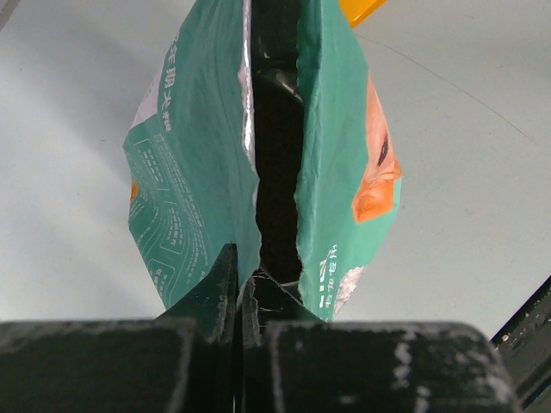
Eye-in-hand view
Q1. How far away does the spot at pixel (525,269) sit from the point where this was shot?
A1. Roughly 40.7 cm from the viewpoint.

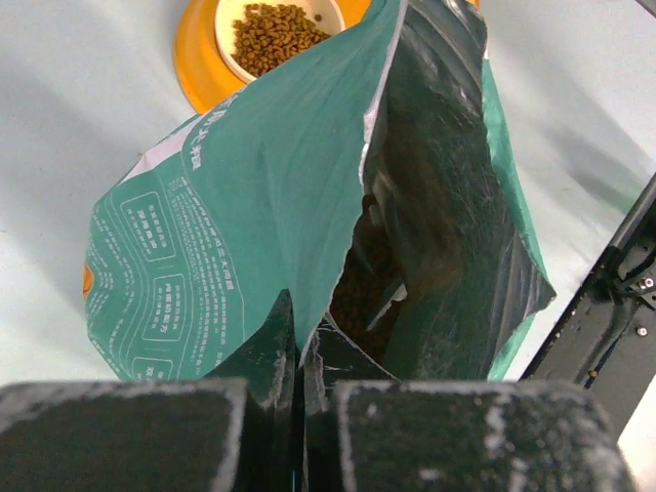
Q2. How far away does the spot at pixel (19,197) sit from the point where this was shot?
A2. Roughly 40.6 cm from the viewpoint.

